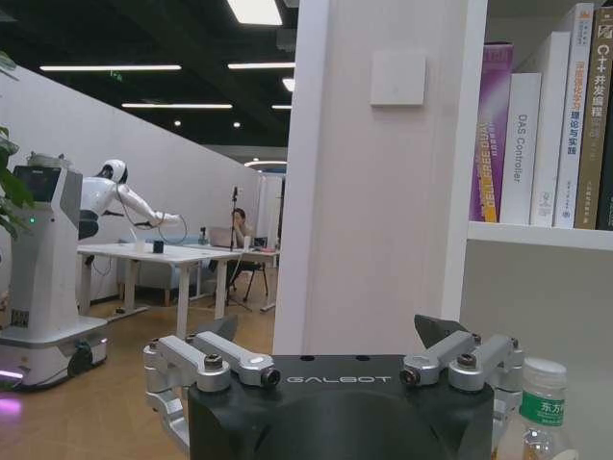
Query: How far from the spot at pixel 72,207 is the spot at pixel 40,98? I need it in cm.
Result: 173.3 centimetres
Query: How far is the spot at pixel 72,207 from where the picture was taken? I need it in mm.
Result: 2156 millimetres
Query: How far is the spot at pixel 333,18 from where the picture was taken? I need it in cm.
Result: 64.3 centimetres
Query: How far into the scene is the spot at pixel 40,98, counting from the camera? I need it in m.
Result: 3.223 metres
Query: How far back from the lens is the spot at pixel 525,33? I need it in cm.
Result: 56.5 centimetres
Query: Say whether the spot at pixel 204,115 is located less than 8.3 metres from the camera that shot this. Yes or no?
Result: yes
